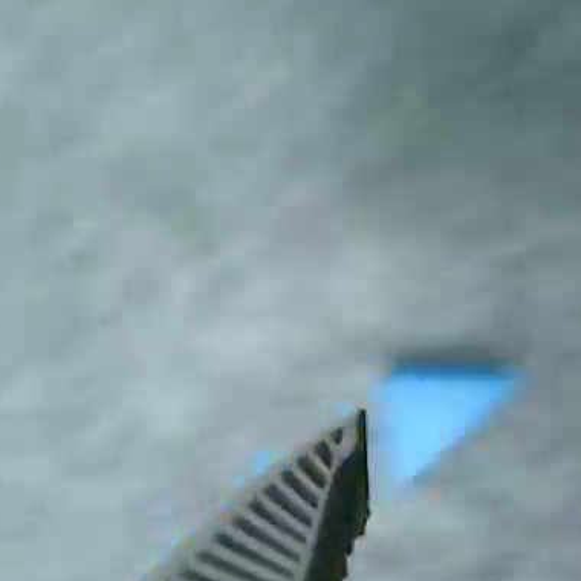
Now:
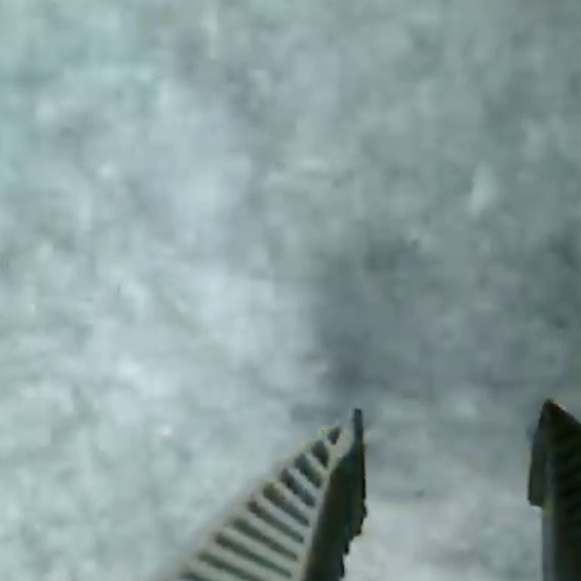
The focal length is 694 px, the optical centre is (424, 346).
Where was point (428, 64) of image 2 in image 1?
[290, 181]
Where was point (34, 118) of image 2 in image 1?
[58, 258]
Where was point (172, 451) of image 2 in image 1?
[192, 446]
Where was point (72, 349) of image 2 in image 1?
[115, 394]
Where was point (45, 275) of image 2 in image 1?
[87, 352]
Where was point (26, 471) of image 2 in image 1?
[105, 475]
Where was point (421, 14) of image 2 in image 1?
[277, 152]
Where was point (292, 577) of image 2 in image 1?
on the gripper
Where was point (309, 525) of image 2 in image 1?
on the gripper
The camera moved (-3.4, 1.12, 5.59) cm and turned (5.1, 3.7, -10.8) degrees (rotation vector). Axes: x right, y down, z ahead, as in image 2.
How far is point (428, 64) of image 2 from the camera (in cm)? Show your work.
Match in image 1: (290, 181)
Lens distortion: small
Without the rotation = (290, 181) rotated by (-5.1, -3.7, 10.8) degrees = (274, 217)
Parallax in x = 274 - 428 = -154 px
Pixels from centre = 274 - 424 = -150 px
Depth = (focal length * move right - pixels from centre * move ahead) / parallax = (694 * (-3.4) - (-150) * 5.59) / (-154) = (-2359.6 - (-838.5)) / (-154) = -1521.1 / (-154) = 9.9 cm
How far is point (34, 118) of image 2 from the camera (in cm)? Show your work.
Match in image 1: (58, 258)
Lens distortion: small
Without the rotation = (58, 258) rotated by (-5.1, -3.7, 10.8) degrees = (22, 245)
Parallax in y = 245 - 118 = 127 px
Pixels from centre = 245 - 346 = -101 px
Depth = (focal length * move down - pixels from centre * move ahead) / parallax = (694 * 1.12 - (-101) * 5.59) / 127 = (777.28 - (-564.59)) / 127 = 1341.87 / 127 = 10.6 cm
